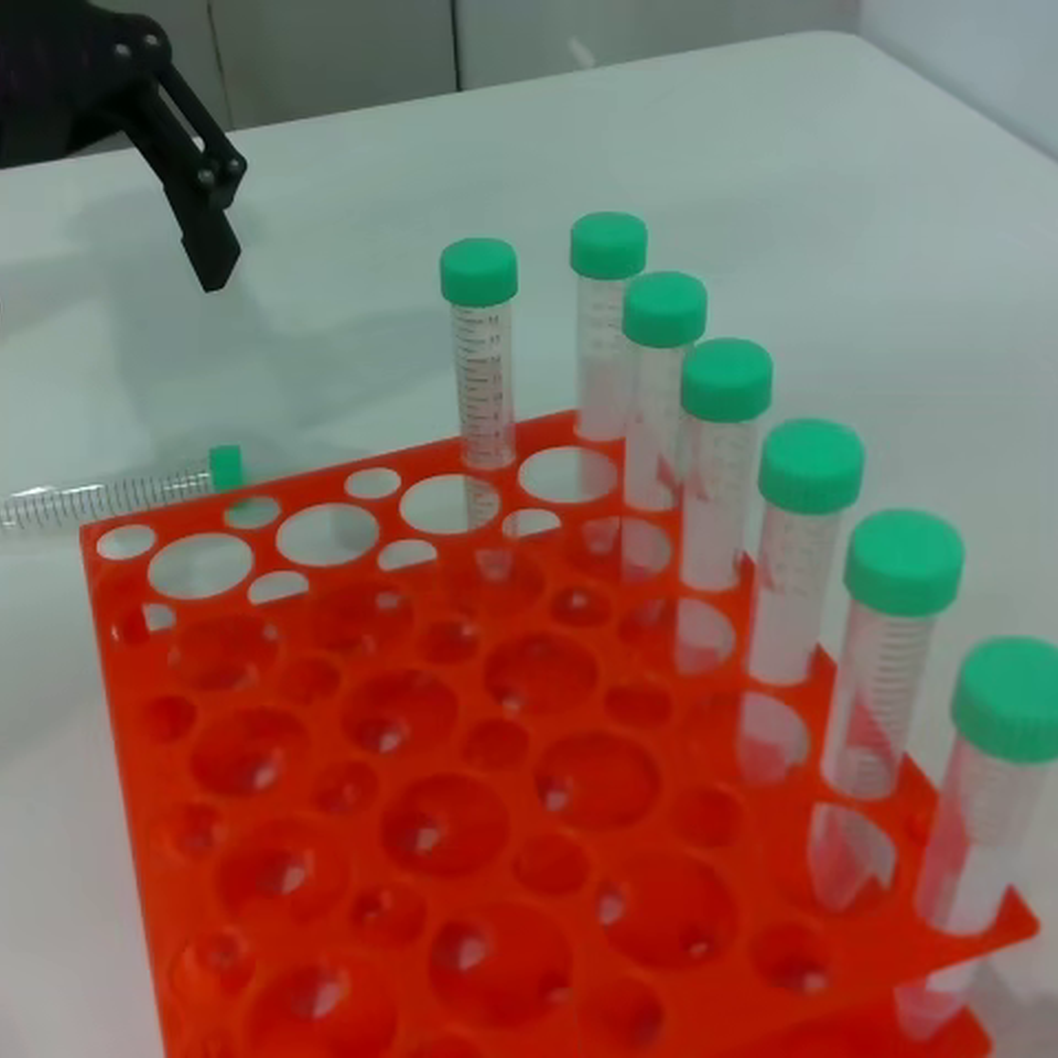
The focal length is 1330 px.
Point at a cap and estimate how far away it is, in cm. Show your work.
Position in the image: (1021, 693)
Edge pixels: (1000, 759), (1040, 639)
Size in the image = sqrt((1040 - 1000)^2 + (759 - 639)^2) = 126 px
Real size: about 2.2 cm
Depth = focal length * real size / size in the image = 1330 * 2.2 / 126 = 23.2 cm
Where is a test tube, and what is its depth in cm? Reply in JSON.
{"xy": [812, 461], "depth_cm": 27.6}
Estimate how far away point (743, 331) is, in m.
0.543
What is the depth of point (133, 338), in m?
0.570
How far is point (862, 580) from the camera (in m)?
0.257
